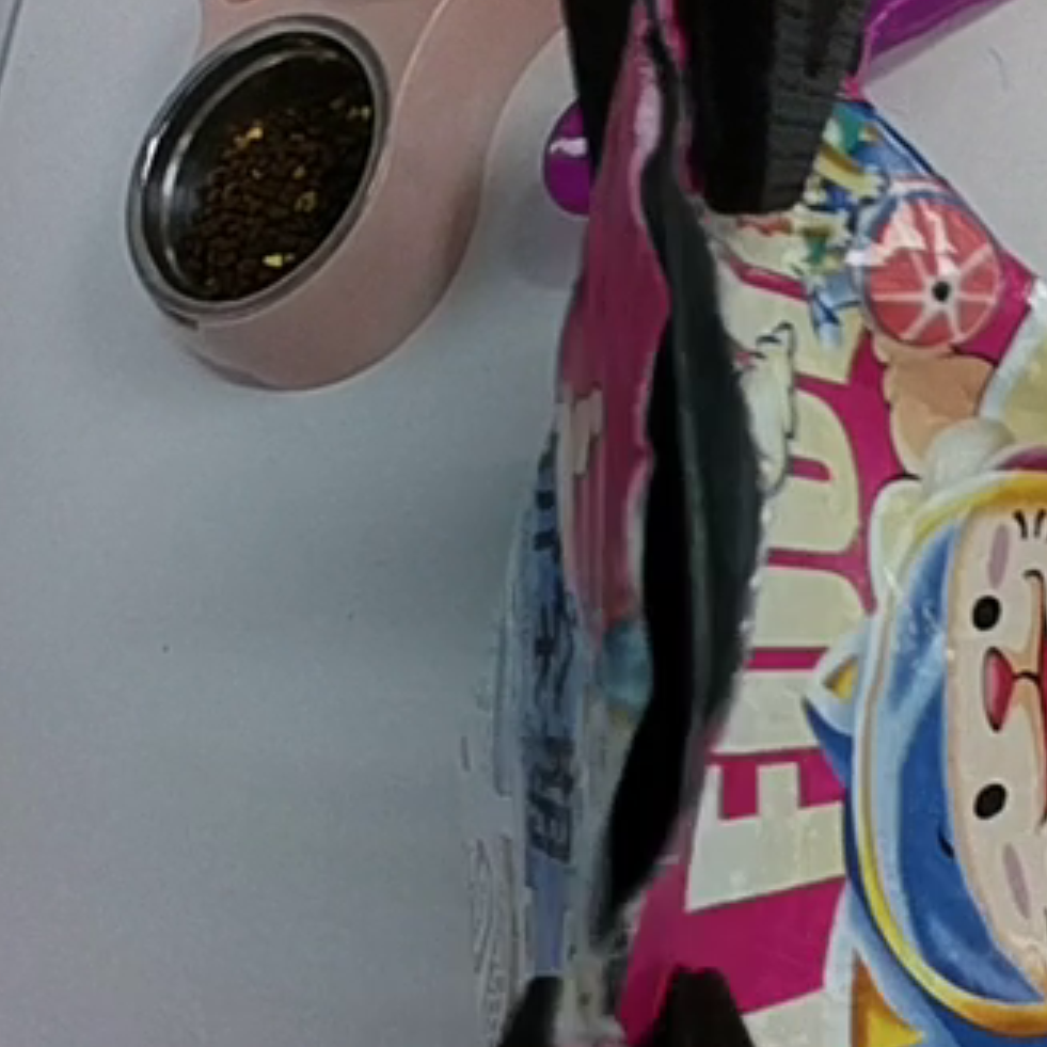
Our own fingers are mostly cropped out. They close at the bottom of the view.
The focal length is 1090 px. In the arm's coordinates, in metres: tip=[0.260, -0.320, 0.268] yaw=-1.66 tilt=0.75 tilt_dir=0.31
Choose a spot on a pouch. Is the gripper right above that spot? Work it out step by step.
Pouch: at (974, 673)
Spot straight below the gripper: (900, 805)
Gap right in the image ≈ 0.031 m
Gap up in the image ≈ 0.035 m
Image right, in the arm's axes = (cos(yaw), sin(yaw)) = (cos(-1.66), sin(-1.66)) = (-0.089, -0.996)
Image up, in the arm's axes = (-sin(yaw), cos(yaw)) = (0.996, -0.089)
Move = gap right · image right + gap up · image up = 0.031 · (-0.089, -0.996) + 0.035 · (0.996, -0.089) = (0.032, -0.034) m
Goal = tip + move = (0.260, -0.320) + (0.032, -0.034) = (0.292, -0.354) m
Length of the move = √(0.032² + (-0.034)²) = 0.047 m
Lined up (within 0.02 m)? 0.047 ≥ 0.02, so no
